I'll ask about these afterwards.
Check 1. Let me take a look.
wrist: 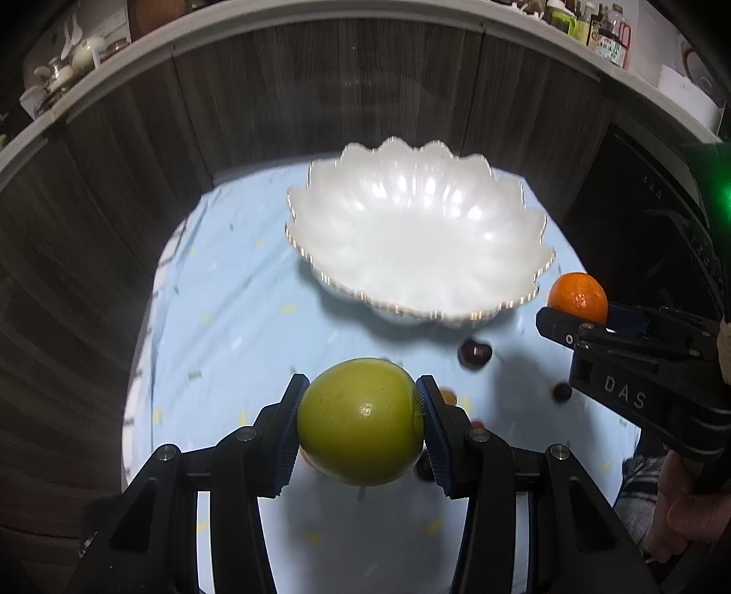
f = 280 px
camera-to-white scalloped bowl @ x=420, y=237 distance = 32.3 cm.
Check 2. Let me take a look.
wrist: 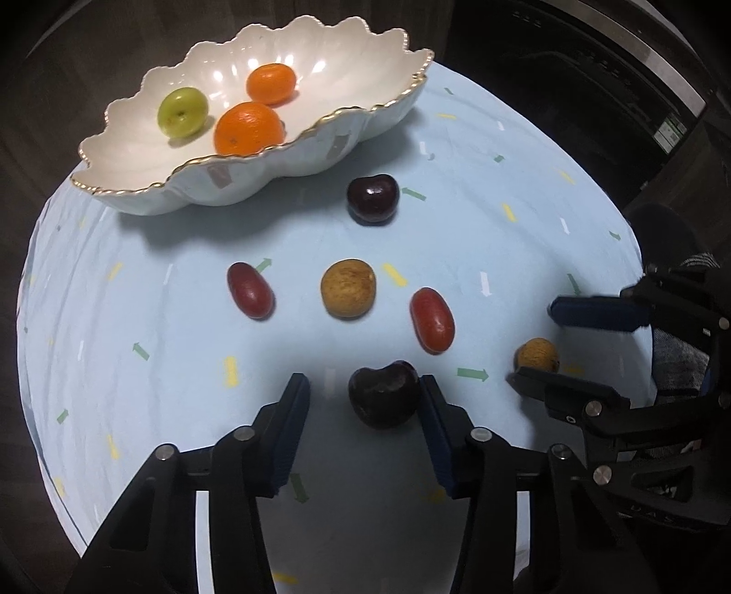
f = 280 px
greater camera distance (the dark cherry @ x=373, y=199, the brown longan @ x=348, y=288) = The dark cherry.
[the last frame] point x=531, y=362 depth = 11.7 cm.
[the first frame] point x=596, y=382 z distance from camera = 7.7 cm.
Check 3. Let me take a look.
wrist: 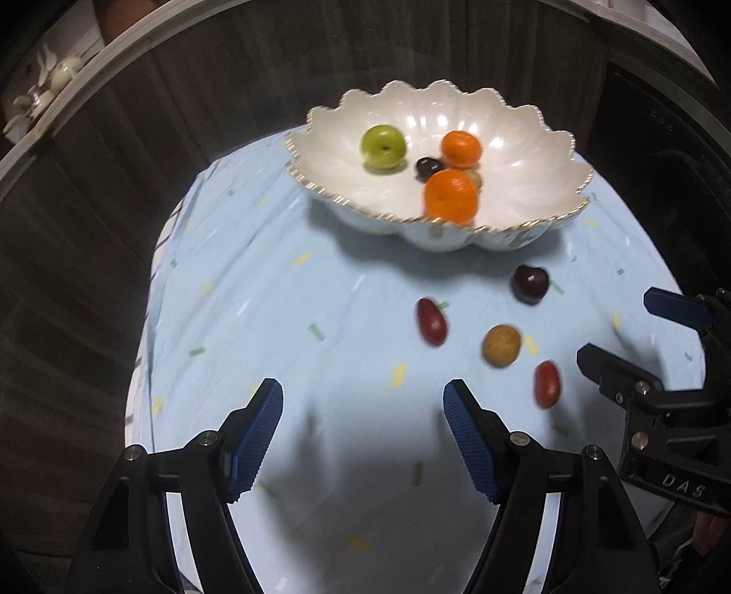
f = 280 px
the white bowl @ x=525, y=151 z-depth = 24.2 cm.
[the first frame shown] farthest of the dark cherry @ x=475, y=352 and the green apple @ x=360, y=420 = The dark cherry.
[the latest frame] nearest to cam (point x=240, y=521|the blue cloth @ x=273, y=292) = Point x=240, y=521.
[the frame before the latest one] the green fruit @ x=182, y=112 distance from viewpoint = 15.0 cm.
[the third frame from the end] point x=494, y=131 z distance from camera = 50.3 cm.
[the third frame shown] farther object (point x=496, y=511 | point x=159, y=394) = Point x=159, y=394.
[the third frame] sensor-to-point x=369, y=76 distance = 40.5 cm.
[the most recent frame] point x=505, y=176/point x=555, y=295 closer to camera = Point x=555, y=295.
